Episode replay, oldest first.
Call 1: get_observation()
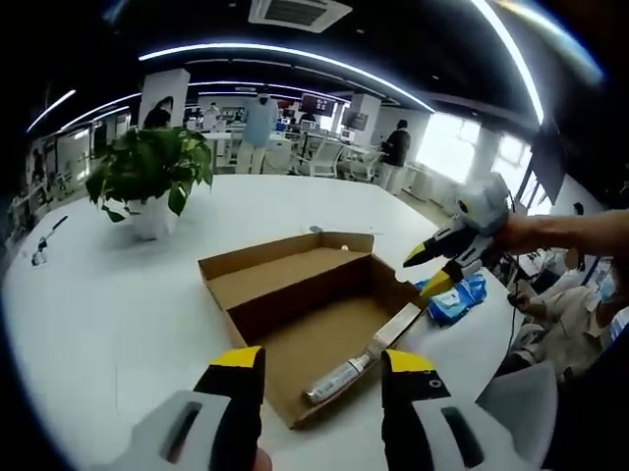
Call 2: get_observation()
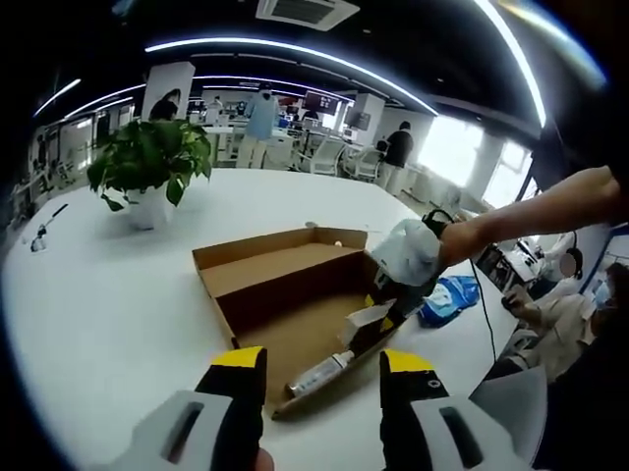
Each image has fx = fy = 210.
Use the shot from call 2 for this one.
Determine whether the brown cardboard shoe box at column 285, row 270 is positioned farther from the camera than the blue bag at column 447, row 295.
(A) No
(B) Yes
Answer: A
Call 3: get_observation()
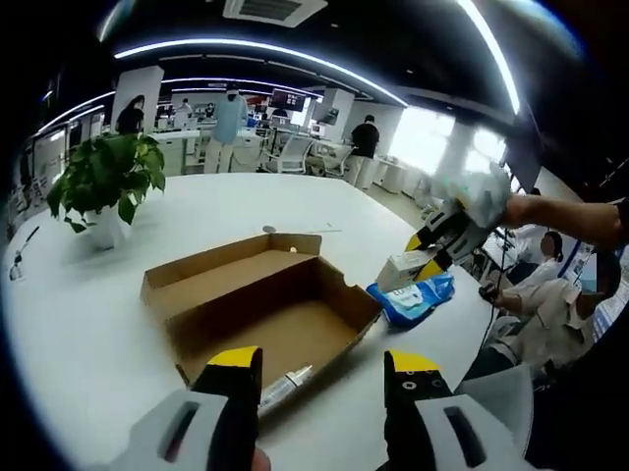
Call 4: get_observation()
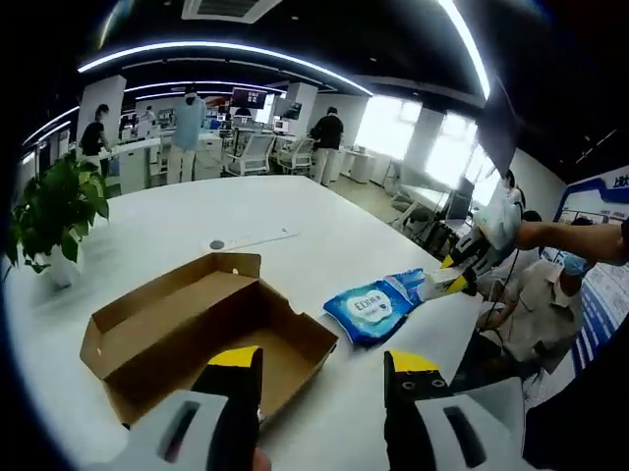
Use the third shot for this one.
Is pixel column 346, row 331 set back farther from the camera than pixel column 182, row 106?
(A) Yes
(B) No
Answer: B
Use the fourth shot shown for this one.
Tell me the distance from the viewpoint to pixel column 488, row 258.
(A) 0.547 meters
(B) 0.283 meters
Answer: B
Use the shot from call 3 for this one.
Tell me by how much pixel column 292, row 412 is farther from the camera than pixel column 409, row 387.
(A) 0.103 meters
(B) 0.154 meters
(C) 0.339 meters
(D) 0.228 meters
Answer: B
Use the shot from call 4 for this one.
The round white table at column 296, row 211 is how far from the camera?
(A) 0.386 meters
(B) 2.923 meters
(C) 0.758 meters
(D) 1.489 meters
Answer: C
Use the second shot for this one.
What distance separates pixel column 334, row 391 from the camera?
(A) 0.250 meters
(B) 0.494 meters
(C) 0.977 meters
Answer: A
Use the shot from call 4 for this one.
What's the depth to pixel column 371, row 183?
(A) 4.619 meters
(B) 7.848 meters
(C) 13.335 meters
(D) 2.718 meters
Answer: A
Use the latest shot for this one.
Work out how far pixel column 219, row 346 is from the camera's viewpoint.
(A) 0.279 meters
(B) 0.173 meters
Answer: A
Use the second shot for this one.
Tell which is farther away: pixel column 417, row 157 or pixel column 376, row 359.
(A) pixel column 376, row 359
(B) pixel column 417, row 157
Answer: B
